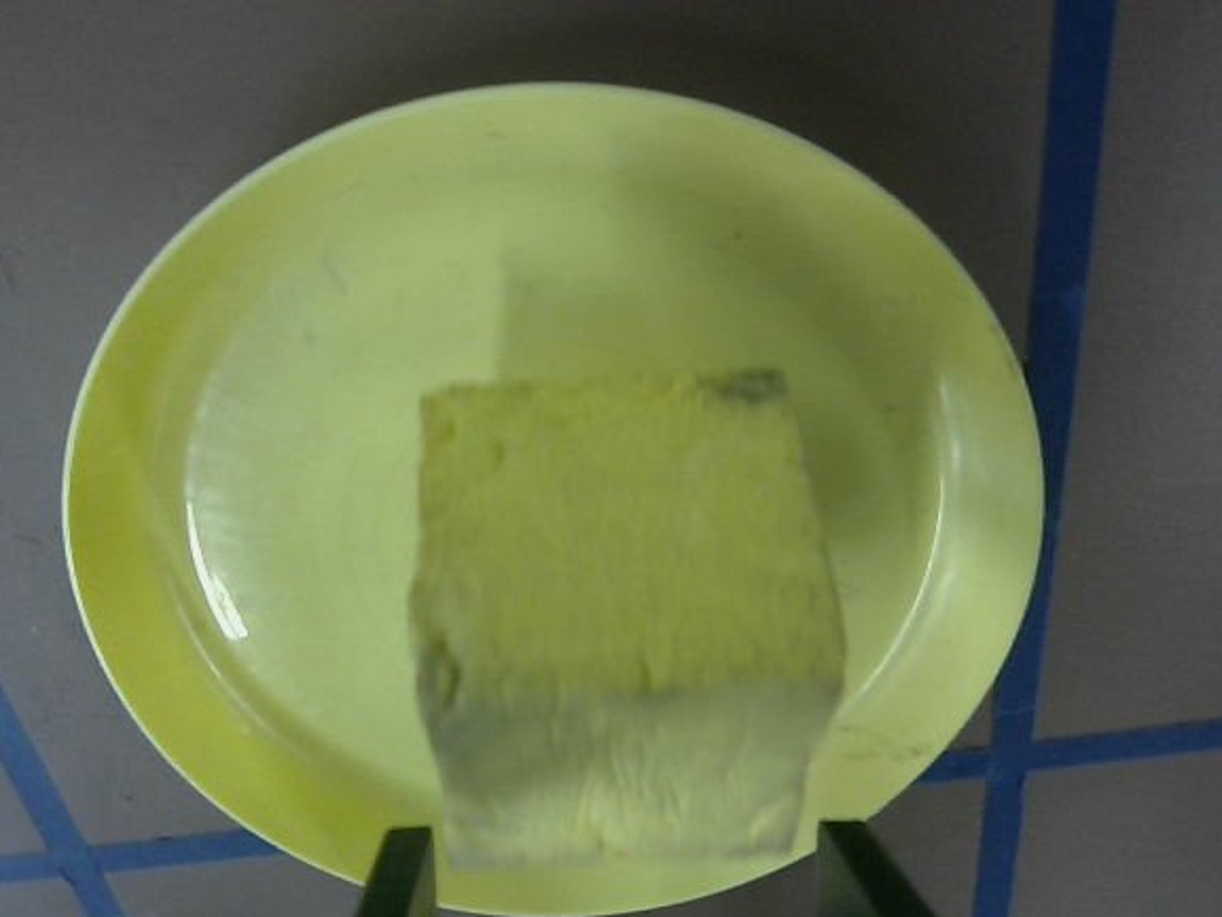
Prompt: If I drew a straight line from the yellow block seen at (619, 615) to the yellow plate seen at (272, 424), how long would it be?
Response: around 89 millimeters

